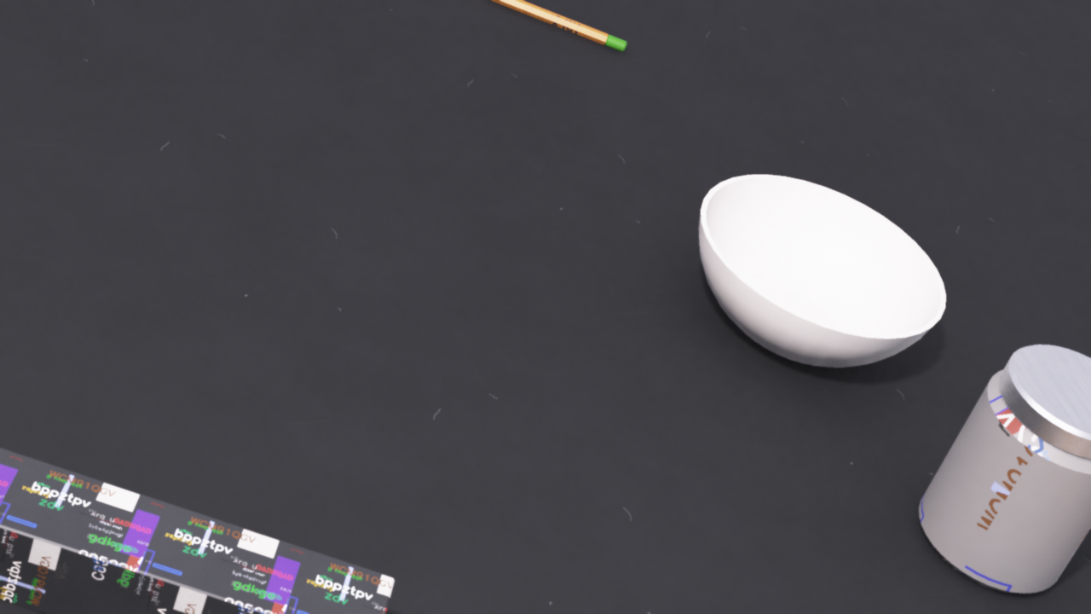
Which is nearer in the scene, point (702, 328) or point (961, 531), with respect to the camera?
point (961, 531)

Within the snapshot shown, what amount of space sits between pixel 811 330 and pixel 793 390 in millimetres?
50

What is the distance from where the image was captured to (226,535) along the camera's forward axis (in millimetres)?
893

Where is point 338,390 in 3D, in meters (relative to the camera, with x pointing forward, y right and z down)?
(1.059, -0.104, 0.042)

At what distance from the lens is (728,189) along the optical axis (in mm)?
1244

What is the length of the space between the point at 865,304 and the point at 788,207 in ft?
0.245

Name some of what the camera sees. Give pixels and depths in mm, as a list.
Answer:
- jar (1018, 475): 1061 mm

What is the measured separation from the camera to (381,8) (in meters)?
1.388

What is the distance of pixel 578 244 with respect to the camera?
123.9cm

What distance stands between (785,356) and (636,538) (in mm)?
197

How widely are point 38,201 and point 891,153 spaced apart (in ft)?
2.041

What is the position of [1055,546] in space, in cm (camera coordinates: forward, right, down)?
(108.2, 26.2, 12.3)

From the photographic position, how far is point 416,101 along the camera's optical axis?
130.9 centimetres

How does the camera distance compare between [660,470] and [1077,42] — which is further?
[1077,42]

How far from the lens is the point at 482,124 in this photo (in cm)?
131.2

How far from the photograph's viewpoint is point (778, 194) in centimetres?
127.1

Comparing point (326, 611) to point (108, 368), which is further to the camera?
point (108, 368)

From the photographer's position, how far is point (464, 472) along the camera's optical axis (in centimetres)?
104.1
